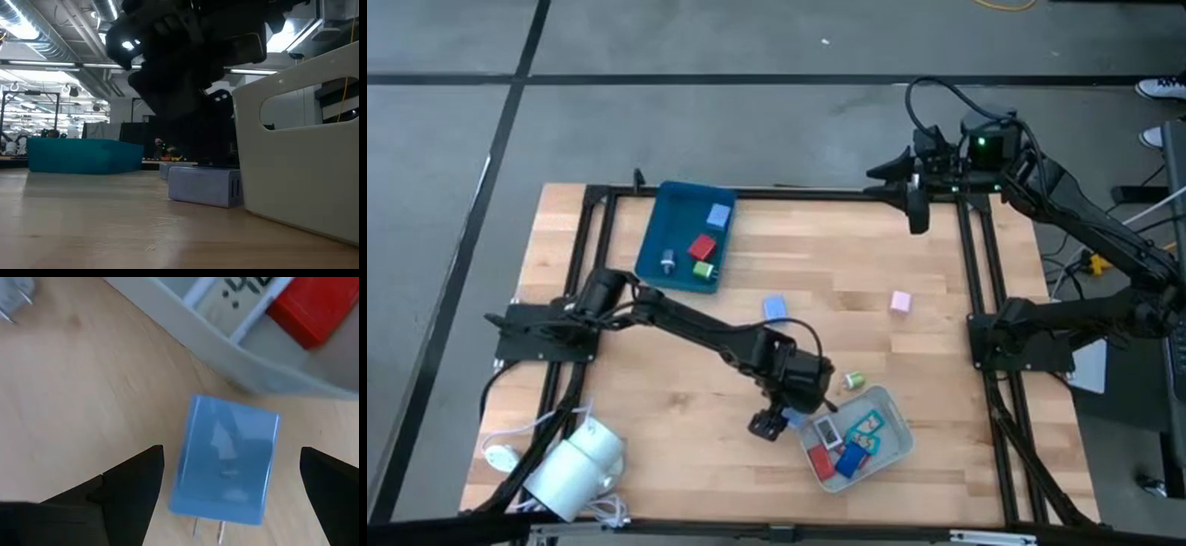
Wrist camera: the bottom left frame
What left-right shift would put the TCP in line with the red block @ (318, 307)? Right 0.051 m.
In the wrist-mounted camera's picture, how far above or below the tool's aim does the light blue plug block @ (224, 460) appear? Down 0.004 m.
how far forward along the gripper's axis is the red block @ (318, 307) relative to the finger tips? Roughly 0.048 m.
